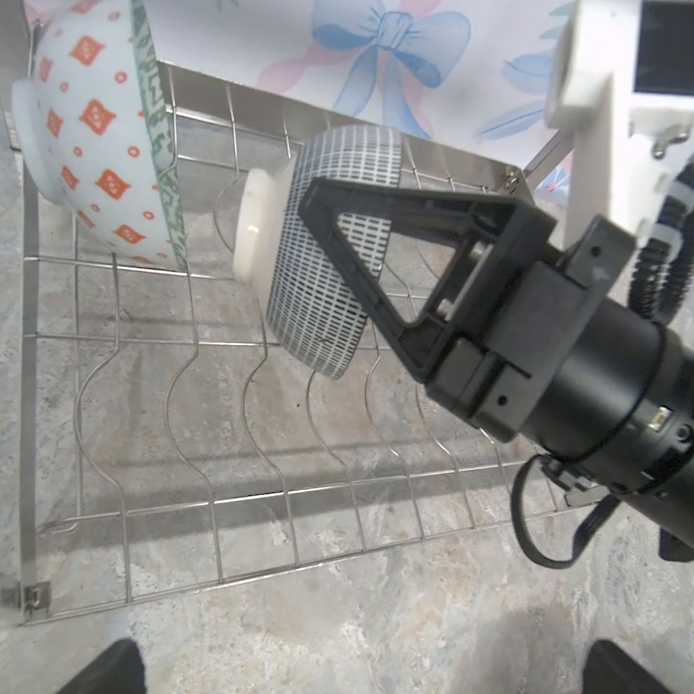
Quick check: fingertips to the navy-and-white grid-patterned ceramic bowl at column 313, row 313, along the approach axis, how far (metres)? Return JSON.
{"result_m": 0.123}
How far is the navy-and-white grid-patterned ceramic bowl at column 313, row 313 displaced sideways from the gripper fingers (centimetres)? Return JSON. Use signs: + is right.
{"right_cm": -2.1}
